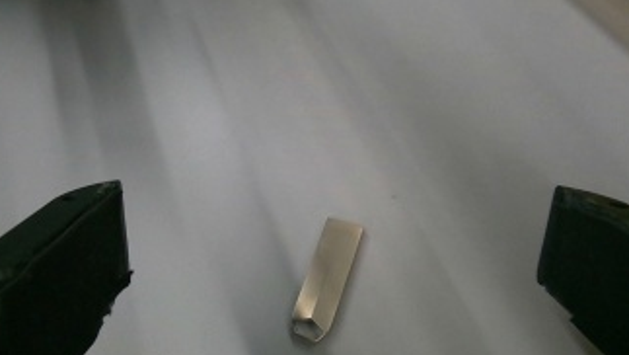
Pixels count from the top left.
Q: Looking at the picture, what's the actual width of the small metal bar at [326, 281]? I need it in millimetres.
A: About 11 mm
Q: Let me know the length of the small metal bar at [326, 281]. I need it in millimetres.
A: About 38 mm
